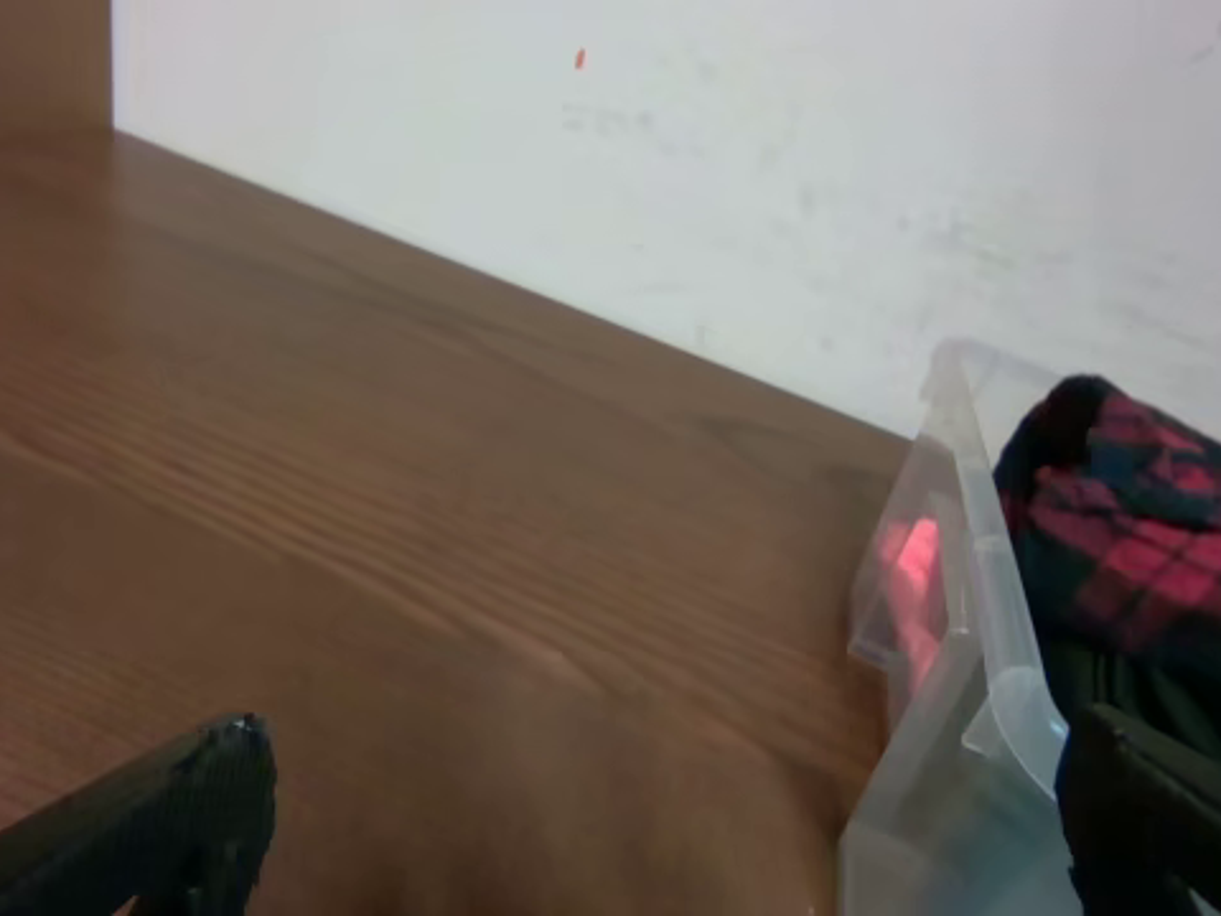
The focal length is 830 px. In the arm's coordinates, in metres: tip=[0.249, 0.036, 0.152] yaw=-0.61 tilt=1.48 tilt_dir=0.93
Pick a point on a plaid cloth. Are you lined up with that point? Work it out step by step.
Plaid cloth: at (1207, 563)
Spot straight below the gripper: below the picture
Offset right in the picture ≈ 0.194 m
Offset up in the picture ≈ 0.140 m
Picture right, in the arm's axes = (cos(yaw), sin(yaw)) = (cos(-0.61), sin(-0.61)) = (0.820, -0.573)
Picture up, in the arm's axes = (-sin(yaw), cos(yaw)) = (0.573, 0.820)
Move = offset right × picture right + offset up × picture up = 0.194 × (0.820, -0.573) + 0.140 × (0.573, 0.820) = (0.239, 0.004) m
New position = tip + move = (0.249, 0.036) + (0.239, 0.004) = (0.488, 0.040) m
Distance to move = √(0.239² + 0.004²) = 0.239 m
Lined up (within 0.02 m)? 0.239 ≥ 0.02, so no
